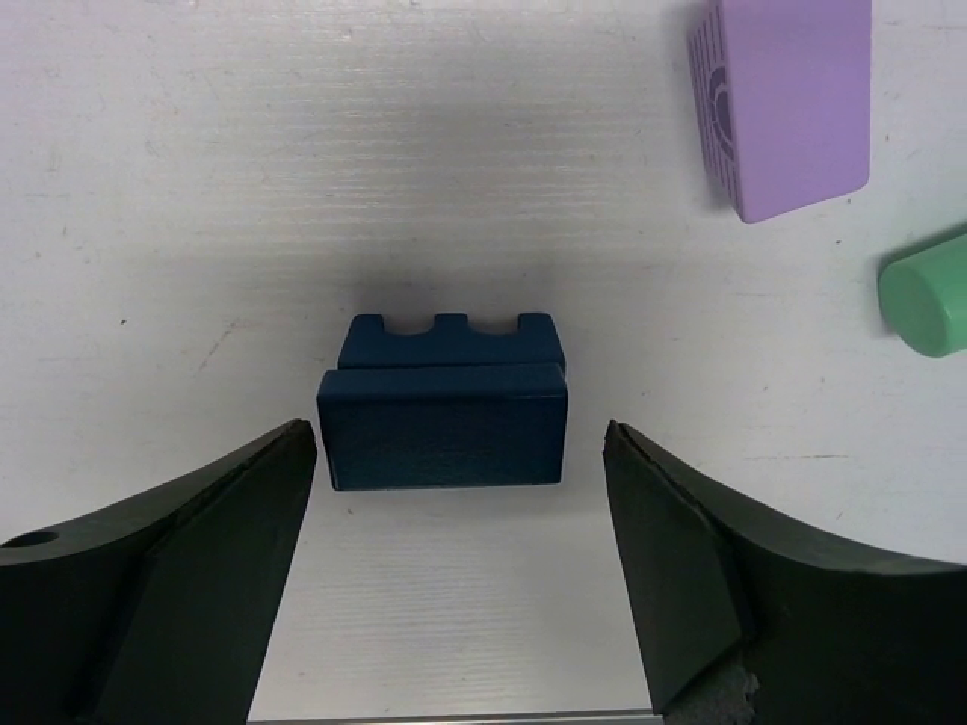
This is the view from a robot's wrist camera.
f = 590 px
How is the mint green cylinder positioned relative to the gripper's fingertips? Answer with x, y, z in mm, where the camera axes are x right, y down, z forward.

(126, -40, 9)

